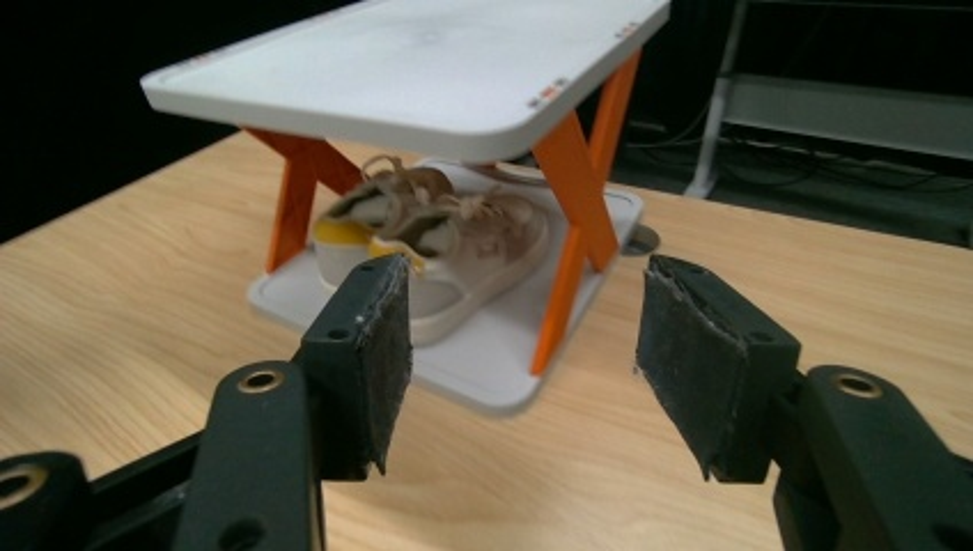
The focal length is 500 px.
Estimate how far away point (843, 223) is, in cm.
142.0
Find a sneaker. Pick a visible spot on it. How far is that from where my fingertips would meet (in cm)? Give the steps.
Where the fingertips would meet: at (524, 313), depth: about 11.2 cm
Sneaker: at (471, 242), depth: about 32.0 cm
Forward = object depth - fingertip depth = 32.0 - 11.2 = 20.8 cm
Right of the fingertips: about -1.7 cm
Down from the fingertips: about -3.0 cm
Straight-line distance = sqrt(forward^2 + right^2 + down^2) = sqrt(20.8^2 + (-1.7)^2 + (-3.0)^2) = 21.1 cm
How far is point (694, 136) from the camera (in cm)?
182.8
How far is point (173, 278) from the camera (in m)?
0.42
